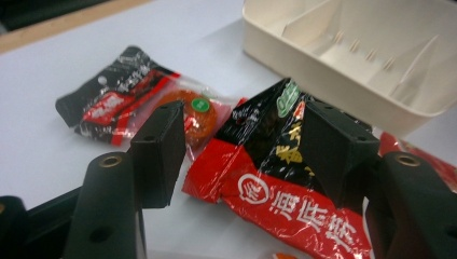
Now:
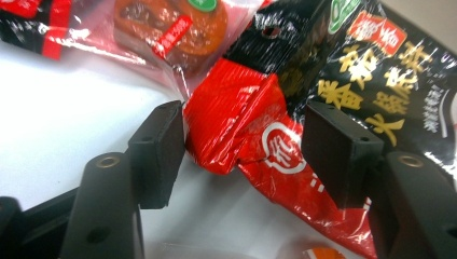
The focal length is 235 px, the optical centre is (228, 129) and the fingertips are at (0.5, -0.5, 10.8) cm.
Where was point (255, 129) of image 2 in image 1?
[233, 177]
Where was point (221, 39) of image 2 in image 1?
[213, 127]
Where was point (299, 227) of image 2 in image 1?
[268, 242]
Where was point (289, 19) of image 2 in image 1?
[252, 112]
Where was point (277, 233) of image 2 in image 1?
[255, 248]
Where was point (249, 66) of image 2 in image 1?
[228, 141]
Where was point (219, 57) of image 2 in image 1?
[211, 138]
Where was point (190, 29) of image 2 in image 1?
[194, 123]
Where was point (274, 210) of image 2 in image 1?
[251, 232]
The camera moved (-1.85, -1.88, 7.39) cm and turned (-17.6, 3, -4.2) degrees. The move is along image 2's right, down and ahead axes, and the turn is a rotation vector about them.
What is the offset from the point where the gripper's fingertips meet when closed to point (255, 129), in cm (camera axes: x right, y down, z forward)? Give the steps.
Match in image 1: (233, 177)
Lens distortion: small
Without the rotation = (233, 177) rotated by (17.6, -3, 4.2) degrees = (220, 104)
Shift in x = 220 - 255 = -35 px
Pixels from centre = 220 - 228 = -8 px
Depth = (focal length × move right - pixels from centre × move ahead) / shift = (235 × (-1.85) - (-8) × 7.39) / (-35) = (-434.75 - (-59.12)) / (-35) = -375.63 / (-35) = 10.7 cm
Right of the camera = (x - centre x) × depth / focal length = (255 - 228) × 10.7 / 235 = 1.2 cm
Down from the camera = (y - centre y) × depth / focal length = (129 - 129) × 10.7 / 235 = 0.0 cm
From the fingertips = (right, down, depth) - fingertips = (1.2, 0.0, 10.7) - (0.5, -0.5, 10.8) = (0.7, 0.5, -0.1) cm
Between the fingers? yes
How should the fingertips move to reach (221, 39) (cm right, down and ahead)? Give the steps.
Match in image 1: (213, 127)
Lens distortion: small
Without the rotation = (213, 127) rotated by (17.6, -3, 4.2) degrees = (202, 50)
Shift in x = 202 - 221 = -19 px
Pixels from centre = 202 - 228 = -26 px
Depth = (focal length × move right - pixels from centre × move ahead) / shift = (235 × (-1.85) - (-26) × 7.39) / (-19) = (-434.75 - (-192.14)) / (-19) = -242.61 / (-19) = 12.8 cm
Right of the camera = (x - centre x) × depth / focal length = (221 - 228) × 12.8 / 235 = -0.4 cm
Down from the camera = (y - centre y) × depth / focal length = (39 - 129) × 12.8 / 235 = -4.9 cm
From the fingertips = (right, down, depth) - fingertips = (-0.4, -4.9, 12.8) - (0.5, -0.5, 10.8) = (-0.9, -4.4, 2.0) cm
Between the fingers? no
